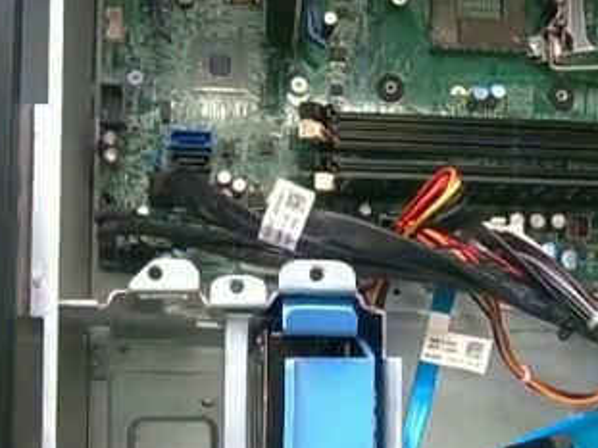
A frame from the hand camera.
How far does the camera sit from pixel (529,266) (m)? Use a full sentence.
The camera is separated from pixel (529,266) by 0.266m.
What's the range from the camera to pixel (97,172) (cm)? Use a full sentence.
From the lens, pixel (97,172) is about 31.4cm away.
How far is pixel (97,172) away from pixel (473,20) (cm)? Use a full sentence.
The real-world distance between pixel (97,172) and pixel (473,20) is approximately 17.0cm.
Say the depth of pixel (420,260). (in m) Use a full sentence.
Pixel (420,260) sits 0.251m from the camera.
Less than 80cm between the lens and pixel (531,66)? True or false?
True.
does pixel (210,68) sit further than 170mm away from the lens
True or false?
True.
